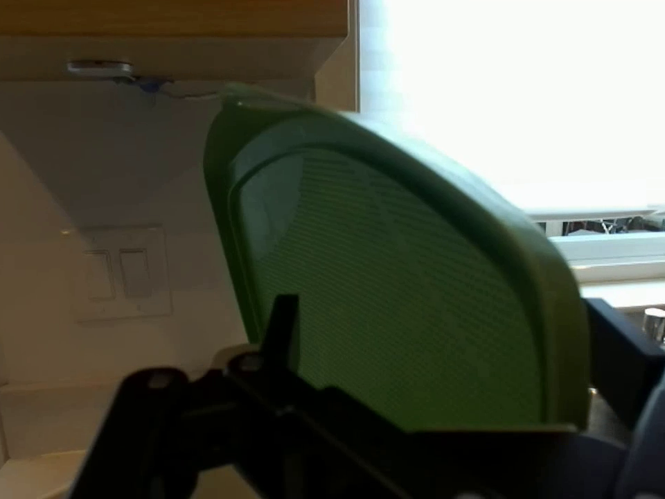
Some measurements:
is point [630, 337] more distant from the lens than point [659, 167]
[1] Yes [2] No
[2] No

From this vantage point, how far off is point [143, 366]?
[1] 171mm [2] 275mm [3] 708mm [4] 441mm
[3] 708mm

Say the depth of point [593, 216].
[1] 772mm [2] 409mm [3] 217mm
[1] 772mm

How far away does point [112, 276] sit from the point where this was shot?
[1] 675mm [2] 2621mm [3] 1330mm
[1] 675mm

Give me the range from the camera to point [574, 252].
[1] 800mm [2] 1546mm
[1] 800mm

